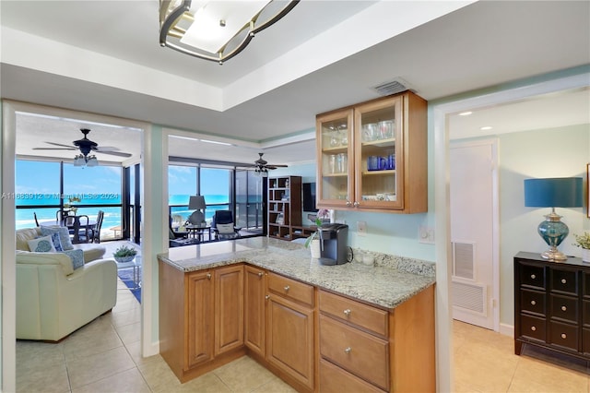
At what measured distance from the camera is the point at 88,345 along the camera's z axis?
2.70 metres

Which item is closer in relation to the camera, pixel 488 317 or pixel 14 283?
pixel 14 283

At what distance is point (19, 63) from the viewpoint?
146cm

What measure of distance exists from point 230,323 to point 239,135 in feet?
6.53

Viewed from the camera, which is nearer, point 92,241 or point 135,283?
point 135,283

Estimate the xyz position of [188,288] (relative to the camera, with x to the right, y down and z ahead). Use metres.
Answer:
(-0.85, 0.73, 2.17)

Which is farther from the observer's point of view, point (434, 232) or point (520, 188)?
point (520, 188)

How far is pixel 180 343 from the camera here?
220 centimetres

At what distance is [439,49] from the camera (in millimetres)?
1284

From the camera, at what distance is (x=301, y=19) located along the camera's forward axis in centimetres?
137

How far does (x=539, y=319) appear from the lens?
8.13 ft

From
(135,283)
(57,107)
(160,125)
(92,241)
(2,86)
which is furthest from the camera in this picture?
(92,241)

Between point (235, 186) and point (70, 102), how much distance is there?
6368 millimetres

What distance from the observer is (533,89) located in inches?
62.7

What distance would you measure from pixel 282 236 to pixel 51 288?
5358 millimetres

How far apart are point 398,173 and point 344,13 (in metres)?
1.00

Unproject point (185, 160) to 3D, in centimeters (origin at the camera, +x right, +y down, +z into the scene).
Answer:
(-289, -96, 718)

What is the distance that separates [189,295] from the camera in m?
2.17

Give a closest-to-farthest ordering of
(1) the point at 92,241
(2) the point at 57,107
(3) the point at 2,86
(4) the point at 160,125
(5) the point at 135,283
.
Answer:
(3) the point at 2,86 < (2) the point at 57,107 < (4) the point at 160,125 < (5) the point at 135,283 < (1) the point at 92,241

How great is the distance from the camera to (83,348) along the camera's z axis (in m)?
2.65

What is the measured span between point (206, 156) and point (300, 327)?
18.5ft

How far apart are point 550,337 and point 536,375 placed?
1.27 feet

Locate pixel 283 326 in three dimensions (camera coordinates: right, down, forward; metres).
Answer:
(-0.09, 1.00, 2.09)
